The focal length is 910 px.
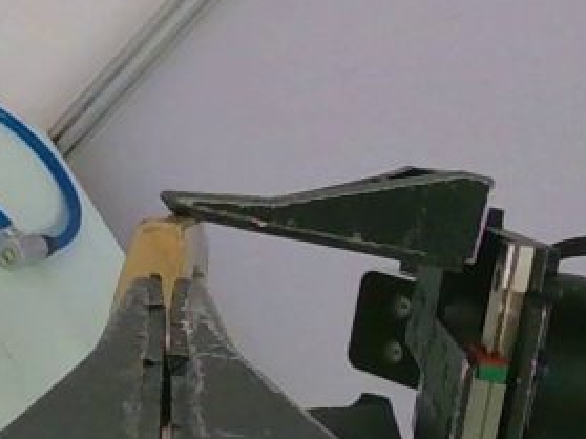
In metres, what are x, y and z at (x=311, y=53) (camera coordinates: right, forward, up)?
(0.016, 0.893, 0.163)

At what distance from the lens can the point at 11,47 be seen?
846mm

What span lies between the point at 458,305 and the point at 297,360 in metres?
0.598

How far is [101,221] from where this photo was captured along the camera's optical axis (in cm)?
89.0

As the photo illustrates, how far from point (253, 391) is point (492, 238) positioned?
15.4 cm

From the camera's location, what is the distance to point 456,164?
81.8 cm

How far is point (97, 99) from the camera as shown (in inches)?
38.27

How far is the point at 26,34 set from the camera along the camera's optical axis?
2.778ft

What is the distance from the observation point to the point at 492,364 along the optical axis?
0.226m

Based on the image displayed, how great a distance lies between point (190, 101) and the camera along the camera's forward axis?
0.942 meters

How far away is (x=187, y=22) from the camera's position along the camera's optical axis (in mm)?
948

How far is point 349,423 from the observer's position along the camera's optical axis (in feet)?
0.935

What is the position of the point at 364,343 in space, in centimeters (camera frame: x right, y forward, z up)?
(2.6, 35.5, -4.7)

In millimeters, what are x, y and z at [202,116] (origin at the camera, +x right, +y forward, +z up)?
(-96, 935, 108)
